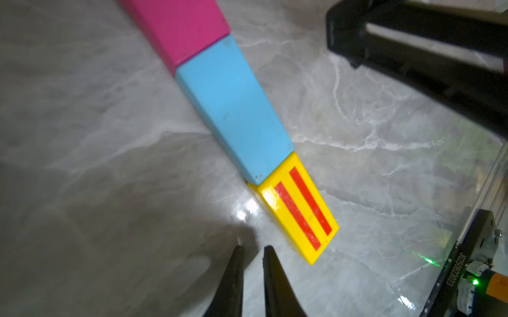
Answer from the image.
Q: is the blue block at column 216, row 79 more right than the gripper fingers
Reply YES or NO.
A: NO.
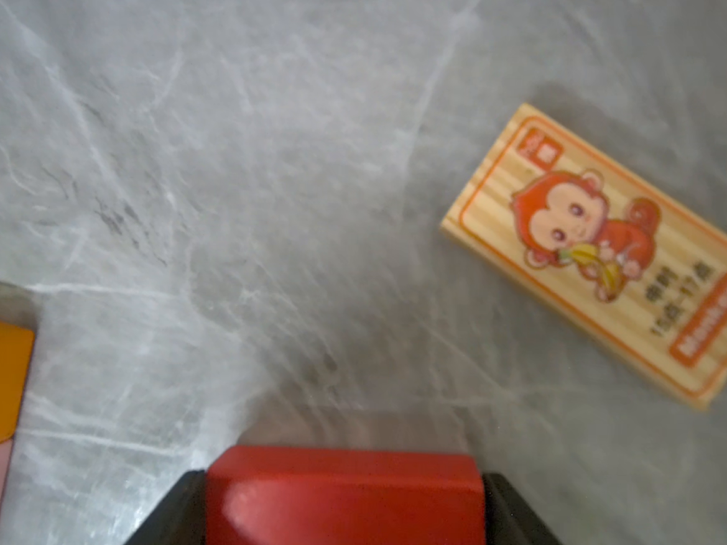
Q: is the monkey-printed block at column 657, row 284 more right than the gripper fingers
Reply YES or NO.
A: YES.
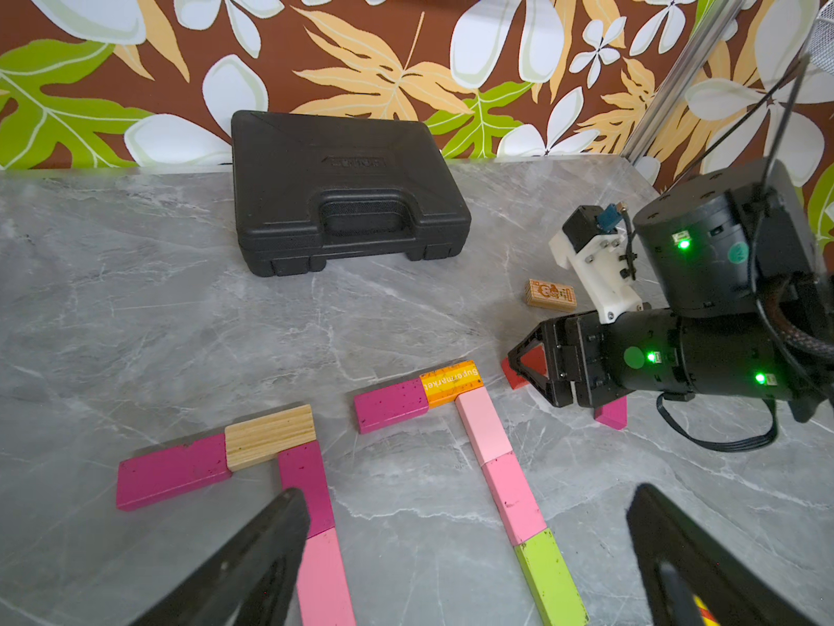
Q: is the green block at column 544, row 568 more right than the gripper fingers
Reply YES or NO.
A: YES.
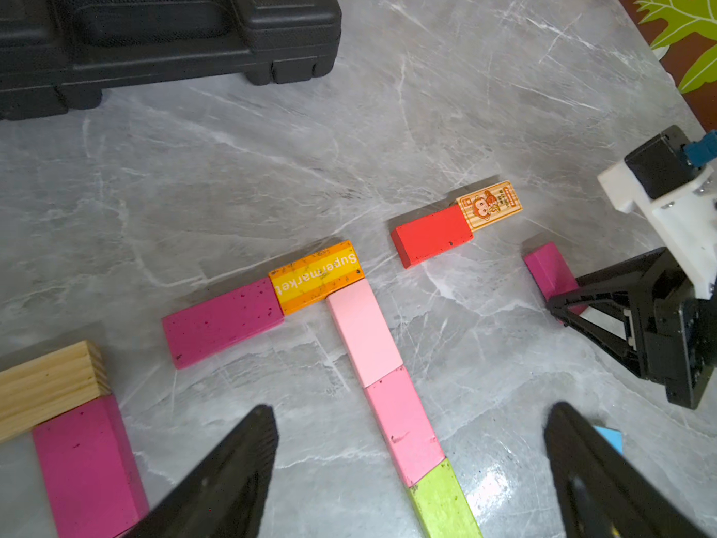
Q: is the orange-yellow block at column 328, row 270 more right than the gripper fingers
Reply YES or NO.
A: NO.
